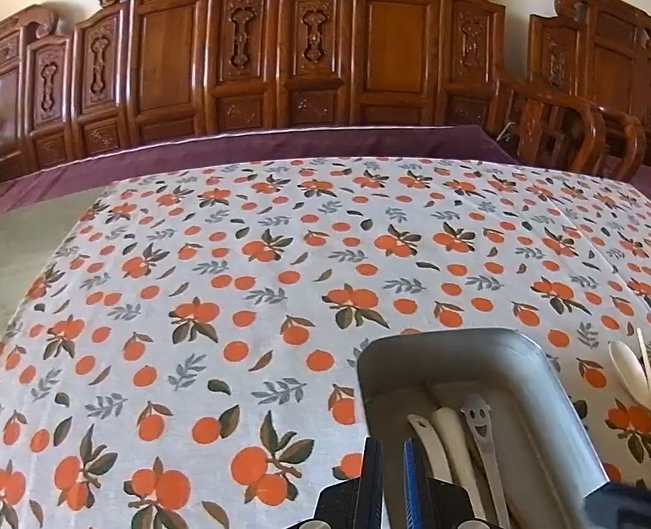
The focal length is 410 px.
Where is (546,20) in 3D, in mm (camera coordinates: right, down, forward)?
(692, -897, 1099)

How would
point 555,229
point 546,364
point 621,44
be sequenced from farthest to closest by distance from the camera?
1. point 621,44
2. point 555,229
3. point 546,364

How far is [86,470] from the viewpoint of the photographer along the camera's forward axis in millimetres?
225

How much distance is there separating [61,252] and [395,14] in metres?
1.13

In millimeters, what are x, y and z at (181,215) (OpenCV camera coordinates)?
(-188, -69, 514)

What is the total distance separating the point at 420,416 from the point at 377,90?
115.3 cm

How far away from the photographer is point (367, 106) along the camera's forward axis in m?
1.22

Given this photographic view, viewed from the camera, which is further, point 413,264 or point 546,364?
point 413,264

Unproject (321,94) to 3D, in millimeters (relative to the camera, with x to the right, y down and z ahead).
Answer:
(-29, -527, 1205)

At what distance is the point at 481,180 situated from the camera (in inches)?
23.59

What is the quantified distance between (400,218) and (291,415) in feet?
0.97

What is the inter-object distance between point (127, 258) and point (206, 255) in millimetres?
103

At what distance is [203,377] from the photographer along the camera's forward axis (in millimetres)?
293

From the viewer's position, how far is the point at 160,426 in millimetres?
256

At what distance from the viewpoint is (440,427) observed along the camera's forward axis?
236mm

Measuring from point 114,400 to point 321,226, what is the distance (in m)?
0.29

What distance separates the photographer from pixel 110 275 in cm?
41.2

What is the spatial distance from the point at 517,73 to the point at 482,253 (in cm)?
113.5

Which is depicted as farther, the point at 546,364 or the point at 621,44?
the point at 621,44

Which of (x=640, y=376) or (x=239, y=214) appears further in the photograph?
(x=239, y=214)

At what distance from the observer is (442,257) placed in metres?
0.42

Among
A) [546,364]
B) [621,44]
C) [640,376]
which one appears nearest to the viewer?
[546,364]

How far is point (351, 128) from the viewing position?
118.0 cm
